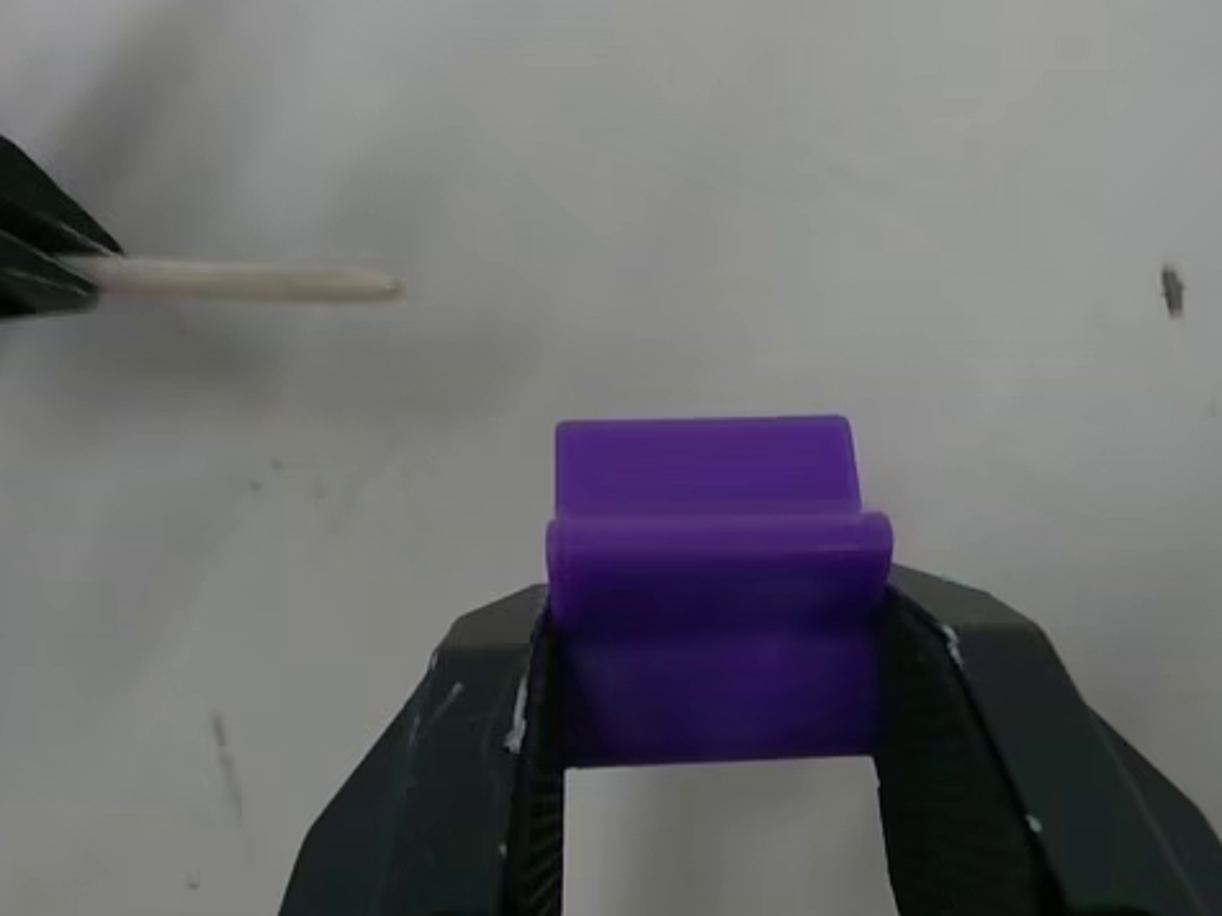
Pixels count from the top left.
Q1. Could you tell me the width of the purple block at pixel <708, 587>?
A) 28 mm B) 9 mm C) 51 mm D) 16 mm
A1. A

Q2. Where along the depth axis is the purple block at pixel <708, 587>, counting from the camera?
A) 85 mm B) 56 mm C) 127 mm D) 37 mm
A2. A

